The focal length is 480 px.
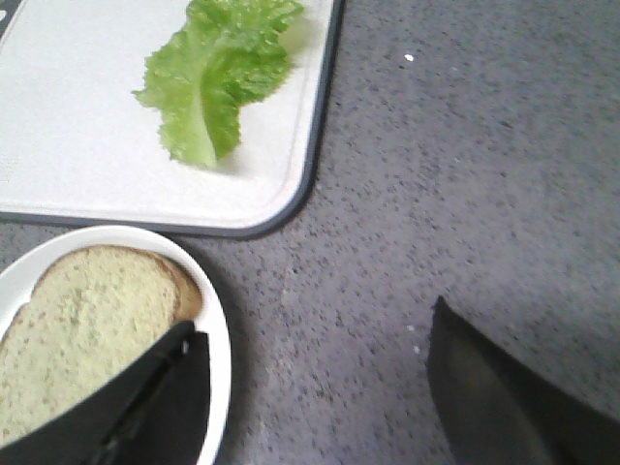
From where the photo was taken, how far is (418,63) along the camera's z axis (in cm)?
32.2

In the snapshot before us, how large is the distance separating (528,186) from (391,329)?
0.111 meters

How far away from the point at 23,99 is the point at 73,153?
8.6 centimetres

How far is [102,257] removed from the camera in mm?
281

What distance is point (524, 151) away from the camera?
0.277 m

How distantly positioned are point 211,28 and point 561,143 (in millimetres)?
247

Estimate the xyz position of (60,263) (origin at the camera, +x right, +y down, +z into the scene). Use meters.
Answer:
(-0.147, 0.025, 0.286)

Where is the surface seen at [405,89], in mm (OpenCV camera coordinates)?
(65, -87, 315)

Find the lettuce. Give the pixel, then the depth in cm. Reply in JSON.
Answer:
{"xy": [218, 77], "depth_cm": 33.2}

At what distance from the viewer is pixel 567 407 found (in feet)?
0.239

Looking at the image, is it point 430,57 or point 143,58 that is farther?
point 143,58

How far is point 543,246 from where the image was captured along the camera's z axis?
251mm

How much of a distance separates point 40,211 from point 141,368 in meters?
0.289

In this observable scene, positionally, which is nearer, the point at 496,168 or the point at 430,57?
the point at 496,168

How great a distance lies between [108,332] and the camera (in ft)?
0.855

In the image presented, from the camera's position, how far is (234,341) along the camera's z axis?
0.879 ft

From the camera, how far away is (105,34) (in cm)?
40.2

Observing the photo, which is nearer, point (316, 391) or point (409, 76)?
point (316, 391)
